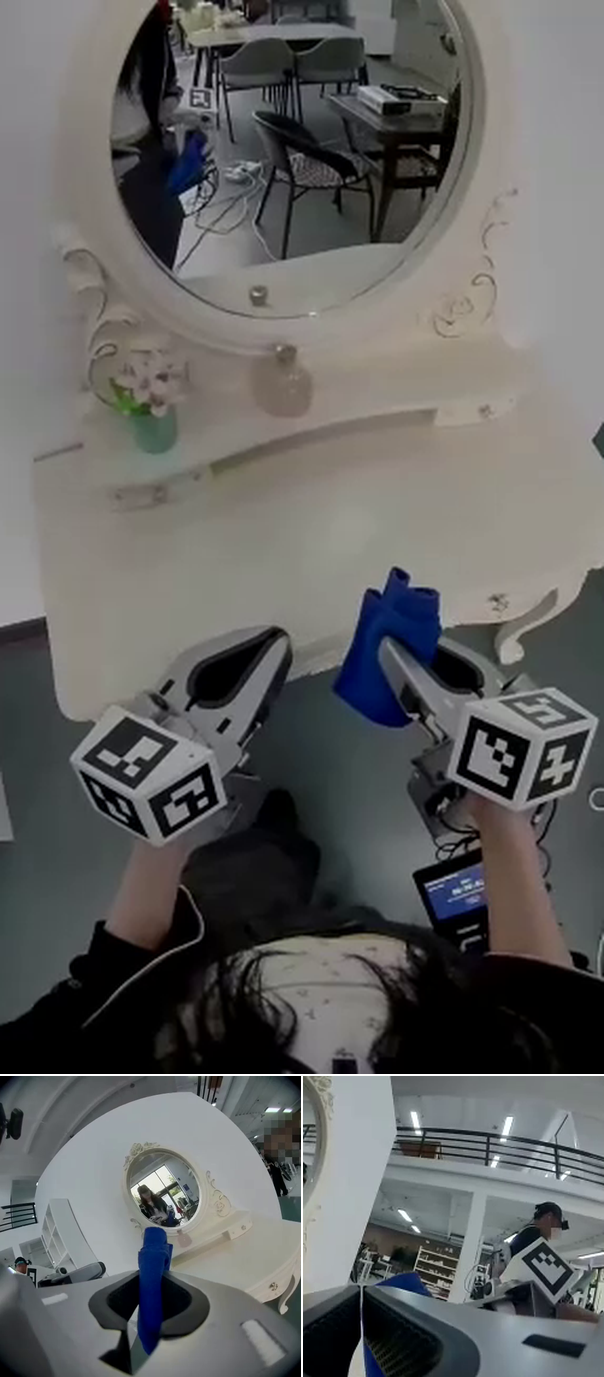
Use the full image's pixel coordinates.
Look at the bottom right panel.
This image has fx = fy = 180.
[request] For point (x=351, y=1187) and point (x=420, y=1178), whose distance to the camera is larger?
[reply] point (x=420, y=1178)
[request] For point (x=415, y=1245) and point (x=493, y=1113), whose distance to the camera is larger?
[reply] point (x=415, y=1245)
[request] For point (x=447, y=1184) and point (x=420, y=1287), whose distance to the camera is larger?
[reply] point (x=447, y=1184)
[request] Kindly provide the distance between point (x=420, y=1178) and point (x=493, y=1113).
[reply] 3.31 m
[request] What's the distance to point (x=470, y=1251) from the camera position?
[reply] 2.94 m
